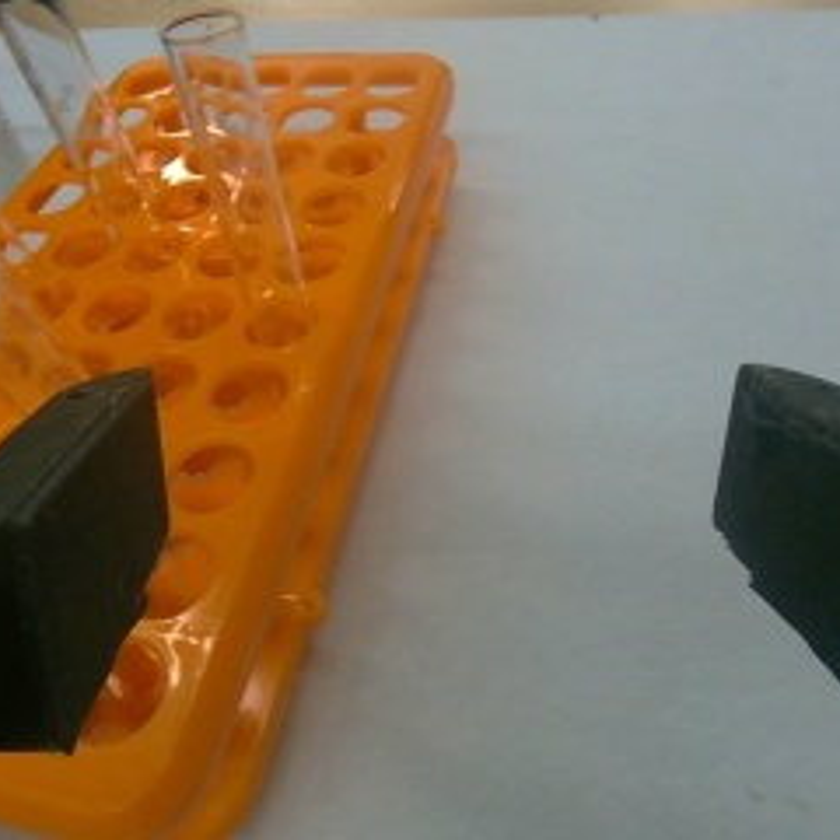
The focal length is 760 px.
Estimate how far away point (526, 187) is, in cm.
28.5
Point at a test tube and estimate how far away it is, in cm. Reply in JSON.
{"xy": [204, 40], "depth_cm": 13.4}
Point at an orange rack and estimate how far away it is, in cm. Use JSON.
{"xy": [267, 407], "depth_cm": 17.1}
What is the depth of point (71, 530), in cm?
7.5
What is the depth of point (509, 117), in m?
0.316
